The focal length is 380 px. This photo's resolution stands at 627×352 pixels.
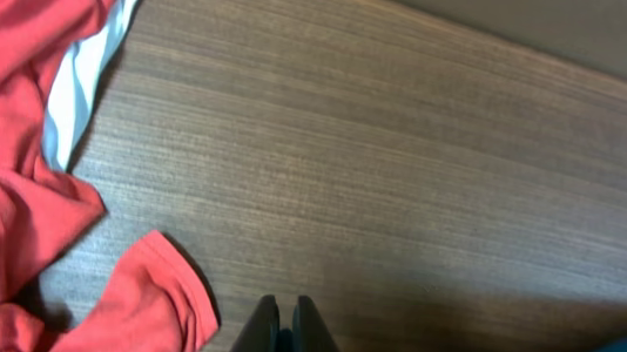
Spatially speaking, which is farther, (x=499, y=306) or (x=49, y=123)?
(x=499, y=306)

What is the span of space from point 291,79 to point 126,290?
0.167m

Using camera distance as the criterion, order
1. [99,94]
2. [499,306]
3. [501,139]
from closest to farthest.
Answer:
1. [99,94]
2. [499,306]
3. [501,139]

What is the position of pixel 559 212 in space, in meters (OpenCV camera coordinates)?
(0.180, 0.027, 0.289)

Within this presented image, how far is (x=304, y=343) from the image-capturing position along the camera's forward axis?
2.65 inches

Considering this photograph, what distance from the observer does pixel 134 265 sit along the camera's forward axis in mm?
206

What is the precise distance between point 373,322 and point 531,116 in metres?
0.197

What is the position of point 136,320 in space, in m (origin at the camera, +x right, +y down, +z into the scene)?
(-0.093, 0.077, 0.194)

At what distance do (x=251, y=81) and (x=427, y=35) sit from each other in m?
0.141

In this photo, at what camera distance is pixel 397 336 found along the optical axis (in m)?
0.243

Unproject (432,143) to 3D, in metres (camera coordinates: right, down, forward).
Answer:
(0.084, -0.023, 0.277)

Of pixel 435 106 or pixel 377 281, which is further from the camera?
pixel 435 106

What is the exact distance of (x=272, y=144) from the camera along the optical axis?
0.250m

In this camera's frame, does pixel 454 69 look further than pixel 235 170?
Yes

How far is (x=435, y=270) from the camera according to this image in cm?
25.8

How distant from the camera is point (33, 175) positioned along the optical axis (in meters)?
0.195

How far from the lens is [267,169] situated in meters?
0.246

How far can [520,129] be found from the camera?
29.7cm

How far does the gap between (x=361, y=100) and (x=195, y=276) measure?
0.526ft

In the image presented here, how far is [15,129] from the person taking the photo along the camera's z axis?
19.0 cm

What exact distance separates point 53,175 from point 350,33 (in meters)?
0.215

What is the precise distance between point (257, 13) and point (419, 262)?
0.204 metres

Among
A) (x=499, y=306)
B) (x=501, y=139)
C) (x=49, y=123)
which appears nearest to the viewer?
(x=49, y=123)
